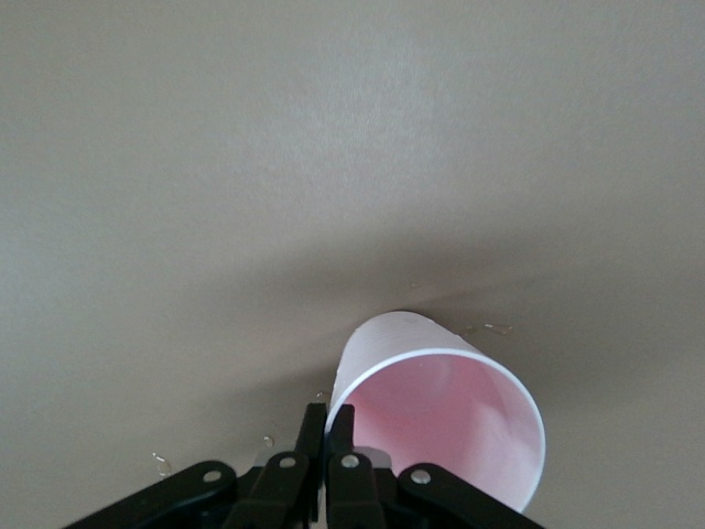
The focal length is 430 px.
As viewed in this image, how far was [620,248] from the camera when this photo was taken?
0.681 ft

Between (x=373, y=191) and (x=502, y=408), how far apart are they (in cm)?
11.3

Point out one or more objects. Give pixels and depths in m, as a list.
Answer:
- cup (441, 414): 0.216 m

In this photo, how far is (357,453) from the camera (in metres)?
0.12

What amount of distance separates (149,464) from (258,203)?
6.33 inches

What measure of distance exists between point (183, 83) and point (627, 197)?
220 mm

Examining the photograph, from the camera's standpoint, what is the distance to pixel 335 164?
20.7 centimetres

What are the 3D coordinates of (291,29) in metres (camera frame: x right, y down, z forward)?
(-0.030, -0.112, 0.198)

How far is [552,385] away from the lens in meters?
0.22

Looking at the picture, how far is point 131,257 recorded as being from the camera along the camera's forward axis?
0.22m

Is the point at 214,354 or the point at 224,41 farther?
the point at 214,354

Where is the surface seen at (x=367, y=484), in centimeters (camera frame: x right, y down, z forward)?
(0.3, 5.4, 10.7)

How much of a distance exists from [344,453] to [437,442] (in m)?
0.09

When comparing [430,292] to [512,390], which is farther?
[430,292]

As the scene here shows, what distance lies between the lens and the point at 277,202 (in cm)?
21.1

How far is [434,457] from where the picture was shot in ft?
0.64

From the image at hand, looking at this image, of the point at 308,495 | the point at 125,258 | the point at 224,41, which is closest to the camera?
the point at 308,495

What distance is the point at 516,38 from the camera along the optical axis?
0.19 m
